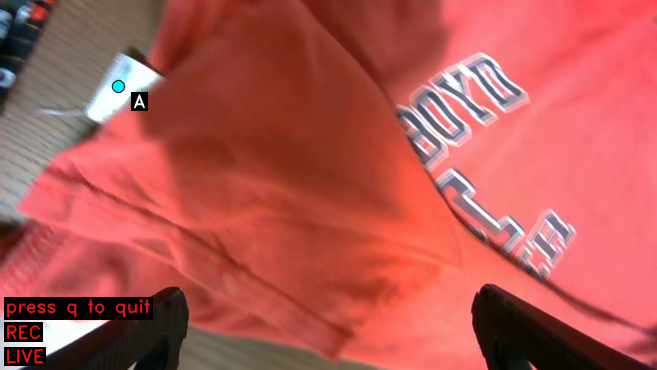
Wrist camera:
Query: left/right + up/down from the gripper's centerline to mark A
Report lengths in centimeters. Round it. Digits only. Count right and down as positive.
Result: -9, -5
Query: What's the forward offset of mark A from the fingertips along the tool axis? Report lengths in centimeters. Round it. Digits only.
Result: 8
